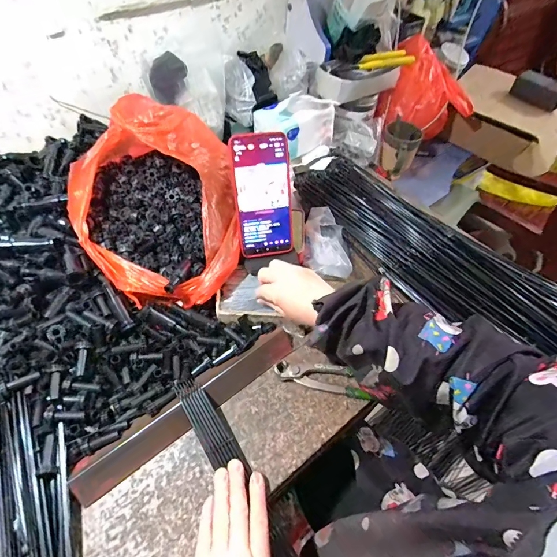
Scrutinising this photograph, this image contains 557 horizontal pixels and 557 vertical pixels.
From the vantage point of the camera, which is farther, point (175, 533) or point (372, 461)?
point (372, 461)

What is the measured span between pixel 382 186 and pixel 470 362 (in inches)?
13.79

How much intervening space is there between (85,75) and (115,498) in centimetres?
63.8

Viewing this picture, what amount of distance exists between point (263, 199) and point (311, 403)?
0.916 feet

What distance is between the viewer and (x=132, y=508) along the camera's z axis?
0.352 meters

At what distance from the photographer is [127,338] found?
1.383 ft

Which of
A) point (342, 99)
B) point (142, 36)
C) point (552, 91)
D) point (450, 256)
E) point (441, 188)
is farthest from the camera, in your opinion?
point (552, 91)

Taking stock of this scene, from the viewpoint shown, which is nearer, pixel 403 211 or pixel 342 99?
pixel 403 211

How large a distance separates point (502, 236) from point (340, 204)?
46.55 inches

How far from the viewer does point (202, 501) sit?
35.8 centimetres

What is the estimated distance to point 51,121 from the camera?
1.900 feet

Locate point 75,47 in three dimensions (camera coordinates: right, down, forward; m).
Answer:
(-0.324, -0.369, 0.528)

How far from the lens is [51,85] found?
544 millimetres

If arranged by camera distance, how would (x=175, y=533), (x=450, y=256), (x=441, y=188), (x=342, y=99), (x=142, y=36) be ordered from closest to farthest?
(x=175, y=533) → (x=450, y=256) → (x=142, y=36) → (x=342, y=99) → (x=441, y=188)

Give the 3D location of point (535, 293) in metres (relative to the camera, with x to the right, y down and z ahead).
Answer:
(0.381, 0.022, 0.489)

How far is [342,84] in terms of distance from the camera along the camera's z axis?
2.216 ft

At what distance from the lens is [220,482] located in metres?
0.352

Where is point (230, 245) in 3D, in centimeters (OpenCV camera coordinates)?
(-6.6, -4.6, 45.8)

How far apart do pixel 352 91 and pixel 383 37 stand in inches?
8.25

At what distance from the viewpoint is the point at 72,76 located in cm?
55.4

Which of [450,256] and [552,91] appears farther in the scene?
[552,91]

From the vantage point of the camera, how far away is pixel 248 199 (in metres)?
0.451

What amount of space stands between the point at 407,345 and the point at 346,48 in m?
0.658
